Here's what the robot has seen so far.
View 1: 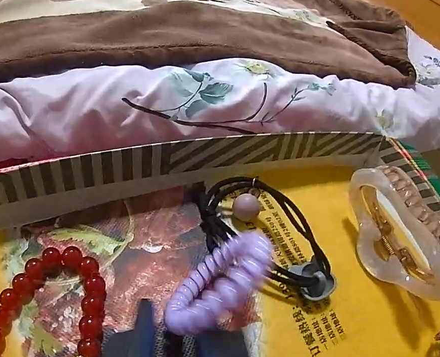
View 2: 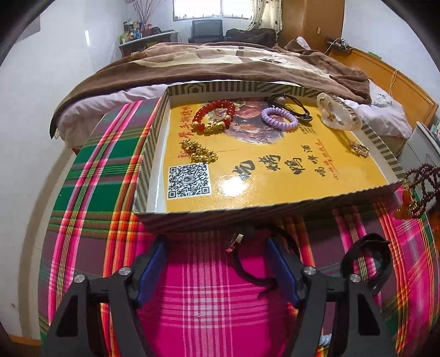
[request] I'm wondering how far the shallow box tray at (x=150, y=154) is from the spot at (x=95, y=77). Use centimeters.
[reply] 68.1
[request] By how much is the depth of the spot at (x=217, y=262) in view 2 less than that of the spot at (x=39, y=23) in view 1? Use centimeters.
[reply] 33.2
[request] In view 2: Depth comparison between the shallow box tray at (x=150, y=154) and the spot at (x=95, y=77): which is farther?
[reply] spot at (x=95, y=77)
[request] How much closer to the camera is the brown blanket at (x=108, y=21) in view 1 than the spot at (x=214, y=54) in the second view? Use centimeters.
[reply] 22.7
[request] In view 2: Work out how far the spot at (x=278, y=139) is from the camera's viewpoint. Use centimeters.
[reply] 18.7
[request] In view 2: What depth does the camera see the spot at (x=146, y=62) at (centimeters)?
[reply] 52.7
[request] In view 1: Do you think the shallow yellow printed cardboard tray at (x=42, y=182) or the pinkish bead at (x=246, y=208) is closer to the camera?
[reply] shallow yellow printed cardboard tray
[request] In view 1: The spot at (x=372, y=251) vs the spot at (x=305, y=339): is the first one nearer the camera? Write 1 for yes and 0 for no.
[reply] 0
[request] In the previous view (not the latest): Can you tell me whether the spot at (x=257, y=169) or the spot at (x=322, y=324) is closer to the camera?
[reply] spot at (x=322, y=324)
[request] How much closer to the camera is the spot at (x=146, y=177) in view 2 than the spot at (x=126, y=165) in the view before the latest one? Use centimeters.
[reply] 2.3
